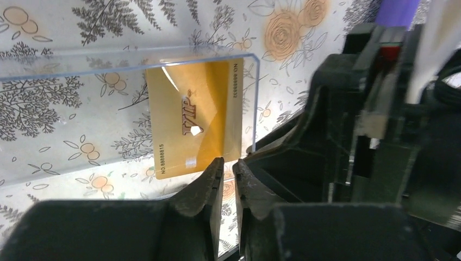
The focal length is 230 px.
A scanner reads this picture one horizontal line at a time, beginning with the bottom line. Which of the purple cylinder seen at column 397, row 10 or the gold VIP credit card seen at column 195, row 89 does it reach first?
the gold VIP credit card
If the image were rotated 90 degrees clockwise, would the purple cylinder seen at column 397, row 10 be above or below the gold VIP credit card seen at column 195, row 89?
below
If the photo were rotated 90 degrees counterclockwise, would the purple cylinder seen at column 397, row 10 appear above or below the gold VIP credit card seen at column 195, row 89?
above
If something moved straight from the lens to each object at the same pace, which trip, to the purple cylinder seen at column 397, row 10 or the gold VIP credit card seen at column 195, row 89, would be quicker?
the gold VIP credit card
